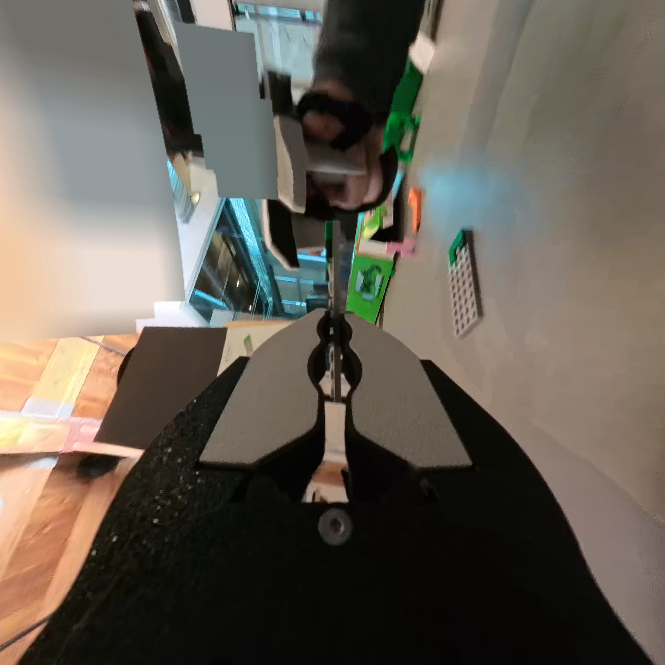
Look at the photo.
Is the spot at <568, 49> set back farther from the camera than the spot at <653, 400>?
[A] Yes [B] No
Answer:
A
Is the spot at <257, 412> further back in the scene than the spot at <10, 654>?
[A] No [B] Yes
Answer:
A
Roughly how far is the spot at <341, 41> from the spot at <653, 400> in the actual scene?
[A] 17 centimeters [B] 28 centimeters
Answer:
B
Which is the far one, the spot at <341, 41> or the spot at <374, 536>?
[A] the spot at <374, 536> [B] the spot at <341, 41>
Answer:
B
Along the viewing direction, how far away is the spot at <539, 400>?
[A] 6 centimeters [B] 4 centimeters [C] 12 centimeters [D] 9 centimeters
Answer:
C
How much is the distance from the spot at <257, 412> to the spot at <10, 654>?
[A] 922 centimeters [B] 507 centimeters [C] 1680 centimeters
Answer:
B
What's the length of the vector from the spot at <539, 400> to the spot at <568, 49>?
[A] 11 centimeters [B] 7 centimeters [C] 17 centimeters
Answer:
C
